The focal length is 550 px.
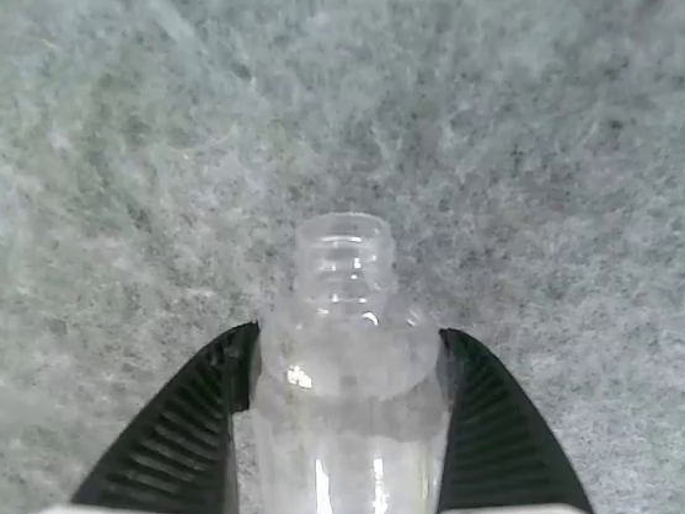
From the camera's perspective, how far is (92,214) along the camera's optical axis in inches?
4.99

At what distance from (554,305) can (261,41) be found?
8.6cm

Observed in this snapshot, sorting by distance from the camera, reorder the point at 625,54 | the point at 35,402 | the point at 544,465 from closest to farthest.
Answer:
the point at 544,465 < the point at 625,54 < the point at 35,402

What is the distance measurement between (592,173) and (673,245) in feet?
0.080

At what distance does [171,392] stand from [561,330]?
8.6 centimetres

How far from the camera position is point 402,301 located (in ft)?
0.399

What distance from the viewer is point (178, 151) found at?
0.122 meters

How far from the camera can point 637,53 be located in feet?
0.355

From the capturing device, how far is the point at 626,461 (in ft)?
0.461

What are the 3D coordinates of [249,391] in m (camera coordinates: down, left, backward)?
(0.027, 0.019, -0.113)

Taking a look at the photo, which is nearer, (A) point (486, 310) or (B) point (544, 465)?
(B) point (544, 465)

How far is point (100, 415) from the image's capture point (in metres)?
0.144

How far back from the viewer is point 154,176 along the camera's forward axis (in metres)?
0.123

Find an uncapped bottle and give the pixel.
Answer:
[344,367]

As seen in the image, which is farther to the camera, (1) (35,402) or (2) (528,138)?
(1) (35,402)

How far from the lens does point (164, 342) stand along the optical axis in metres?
0.135

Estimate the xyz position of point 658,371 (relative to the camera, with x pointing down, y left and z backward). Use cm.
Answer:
(2.7, -7.5, -12.9)
